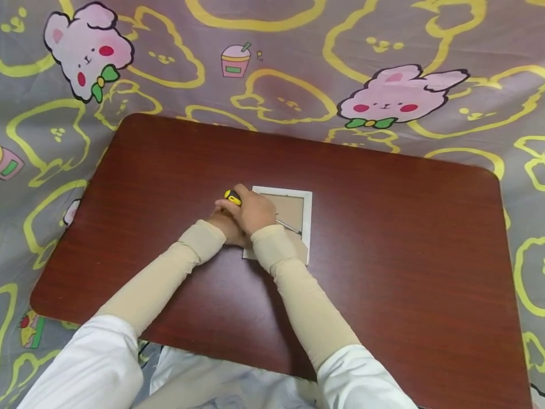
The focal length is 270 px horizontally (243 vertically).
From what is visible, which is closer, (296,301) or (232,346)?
(296,301)

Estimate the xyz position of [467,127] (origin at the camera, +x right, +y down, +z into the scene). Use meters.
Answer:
(0.399, -0.178, 0.609)

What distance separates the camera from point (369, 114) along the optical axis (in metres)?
0.595

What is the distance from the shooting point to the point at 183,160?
69.8 centimetres

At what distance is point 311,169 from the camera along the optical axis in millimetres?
722

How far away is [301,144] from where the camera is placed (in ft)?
2.509

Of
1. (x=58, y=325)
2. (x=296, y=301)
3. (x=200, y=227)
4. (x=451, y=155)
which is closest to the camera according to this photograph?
(x=296, y=301)

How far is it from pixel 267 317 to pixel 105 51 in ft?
2.272

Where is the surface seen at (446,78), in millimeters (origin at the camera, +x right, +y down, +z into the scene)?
(297, -241, 502)

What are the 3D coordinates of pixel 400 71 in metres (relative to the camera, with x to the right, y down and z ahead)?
(0.213, -0.249, 0.480)

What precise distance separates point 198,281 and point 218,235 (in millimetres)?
155

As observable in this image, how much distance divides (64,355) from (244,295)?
334 mm

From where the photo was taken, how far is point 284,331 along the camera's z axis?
548mm

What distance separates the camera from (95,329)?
319mm

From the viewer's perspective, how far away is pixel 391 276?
611mm

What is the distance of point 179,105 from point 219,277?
49.1cm

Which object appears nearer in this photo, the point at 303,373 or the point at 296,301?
the point at 296,301

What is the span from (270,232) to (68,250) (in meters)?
0.459

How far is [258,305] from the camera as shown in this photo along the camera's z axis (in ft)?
1.842

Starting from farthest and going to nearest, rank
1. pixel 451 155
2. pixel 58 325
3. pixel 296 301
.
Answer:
pixel 451 155
pixel 58 325
pixel 296 301

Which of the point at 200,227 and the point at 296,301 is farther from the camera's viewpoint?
the point at 200,227

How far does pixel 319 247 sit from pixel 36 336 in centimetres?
66.9

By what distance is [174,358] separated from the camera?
52.1 cm
